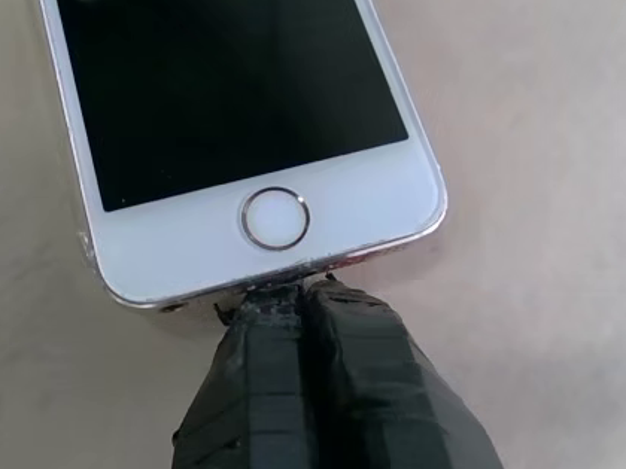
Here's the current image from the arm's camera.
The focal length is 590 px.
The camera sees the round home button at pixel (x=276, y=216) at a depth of 10 cm.
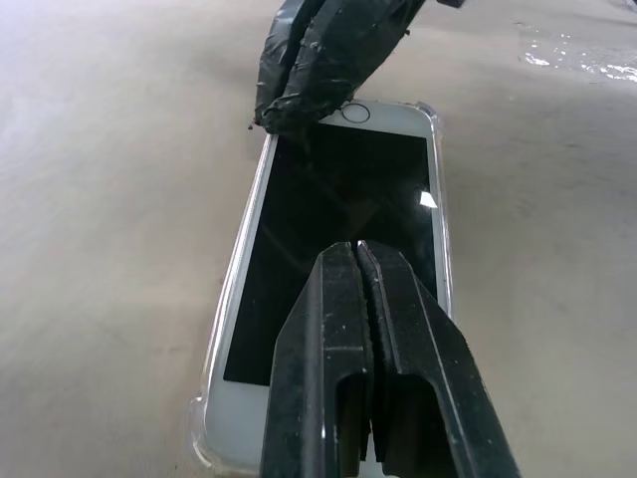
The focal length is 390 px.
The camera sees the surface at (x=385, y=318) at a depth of 6 cm.
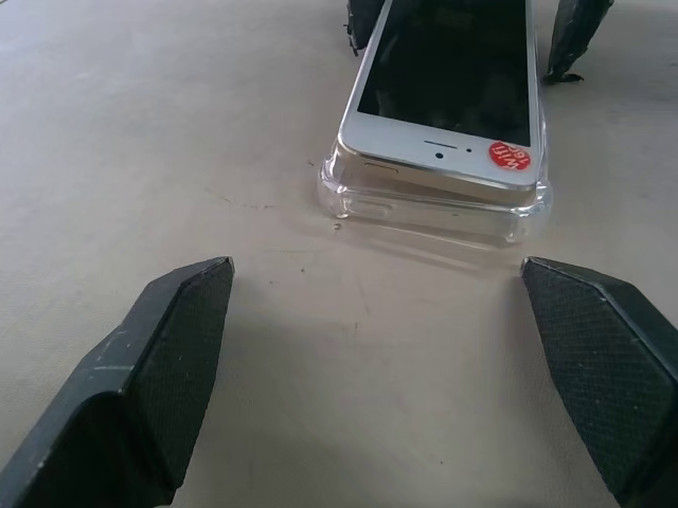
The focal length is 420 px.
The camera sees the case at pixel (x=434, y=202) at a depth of 11 cm.
